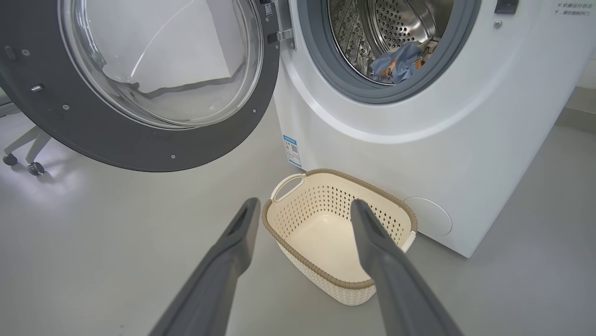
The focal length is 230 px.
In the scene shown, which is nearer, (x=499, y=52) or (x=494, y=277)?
(x=499, y=52)

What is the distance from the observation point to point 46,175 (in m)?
1.025

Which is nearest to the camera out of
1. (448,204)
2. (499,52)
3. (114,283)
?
(499,52)

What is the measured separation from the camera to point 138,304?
1.672 feet

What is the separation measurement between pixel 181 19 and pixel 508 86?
472 mm

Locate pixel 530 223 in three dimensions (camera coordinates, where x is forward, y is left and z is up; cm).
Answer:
(51.5, -54.9, -13.2)

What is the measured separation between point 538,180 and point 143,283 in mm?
1077

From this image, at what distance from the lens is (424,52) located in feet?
1.599

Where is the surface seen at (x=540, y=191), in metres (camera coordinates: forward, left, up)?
(0.584, -0.651, -0.065)

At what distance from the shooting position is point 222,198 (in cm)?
73.8

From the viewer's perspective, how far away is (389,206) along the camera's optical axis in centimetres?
47.1

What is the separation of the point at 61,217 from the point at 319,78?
1.002 m

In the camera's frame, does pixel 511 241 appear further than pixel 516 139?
Yes

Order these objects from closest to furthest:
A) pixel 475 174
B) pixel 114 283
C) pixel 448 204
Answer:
pixel 475 174 < pixel 448 204 < pixel 114 283

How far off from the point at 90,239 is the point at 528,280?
1.114 m

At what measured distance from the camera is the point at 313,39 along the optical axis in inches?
18.63

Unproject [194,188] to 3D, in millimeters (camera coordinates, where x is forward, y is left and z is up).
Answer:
(802, 355, -75)

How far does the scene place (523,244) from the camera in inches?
18.85

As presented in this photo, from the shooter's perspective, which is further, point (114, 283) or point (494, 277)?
point (114, 283)

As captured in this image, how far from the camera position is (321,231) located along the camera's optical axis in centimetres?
57.9

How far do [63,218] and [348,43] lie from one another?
1088mm

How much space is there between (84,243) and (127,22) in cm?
68.9

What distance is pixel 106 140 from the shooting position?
0.400 metres
